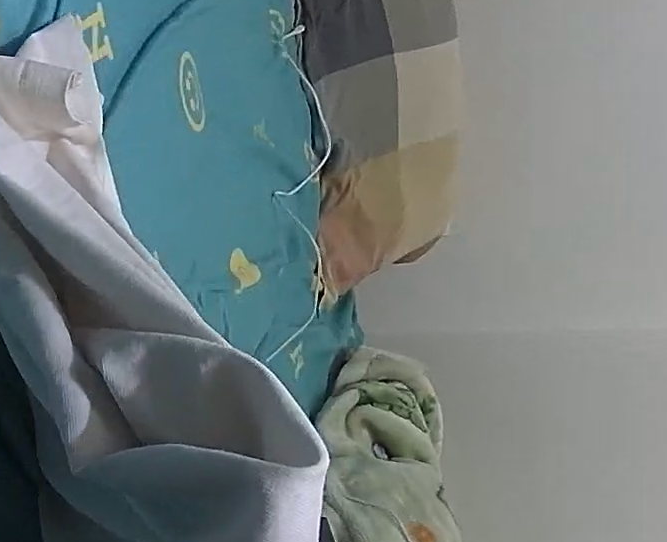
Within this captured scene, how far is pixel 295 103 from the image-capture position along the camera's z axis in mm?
1053

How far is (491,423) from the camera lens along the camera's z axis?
1.543 metres

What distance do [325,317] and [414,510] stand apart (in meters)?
0.419

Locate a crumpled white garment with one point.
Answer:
[104,321]

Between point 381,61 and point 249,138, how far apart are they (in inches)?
17.85

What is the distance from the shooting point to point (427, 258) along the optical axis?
5.619ft

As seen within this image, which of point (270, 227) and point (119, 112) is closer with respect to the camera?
point (119, 112)

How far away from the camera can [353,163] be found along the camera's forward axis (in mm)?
1250

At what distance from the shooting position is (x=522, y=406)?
1.572 meters

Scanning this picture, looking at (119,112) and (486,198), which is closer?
(119,112)

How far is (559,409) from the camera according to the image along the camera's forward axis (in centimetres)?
154.8

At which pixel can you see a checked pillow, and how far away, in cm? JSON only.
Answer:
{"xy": [384, 61], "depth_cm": 121.7}

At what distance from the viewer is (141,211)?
1.818ft

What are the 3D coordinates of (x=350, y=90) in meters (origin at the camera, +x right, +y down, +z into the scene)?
(0.030, -0.295, 1.196)

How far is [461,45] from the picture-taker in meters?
1.456

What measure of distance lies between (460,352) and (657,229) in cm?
55.7

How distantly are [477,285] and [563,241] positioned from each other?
0.230 metres

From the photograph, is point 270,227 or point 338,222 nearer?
point 270,227

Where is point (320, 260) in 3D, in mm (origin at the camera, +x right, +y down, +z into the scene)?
(-21, -18, 1245)
